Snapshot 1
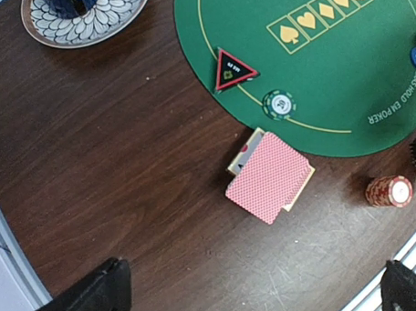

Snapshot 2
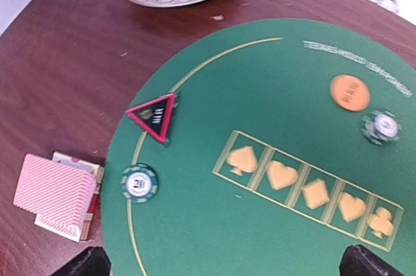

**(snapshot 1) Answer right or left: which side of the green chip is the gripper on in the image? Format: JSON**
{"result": "left"}

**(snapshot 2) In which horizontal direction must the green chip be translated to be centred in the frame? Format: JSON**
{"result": "right"}

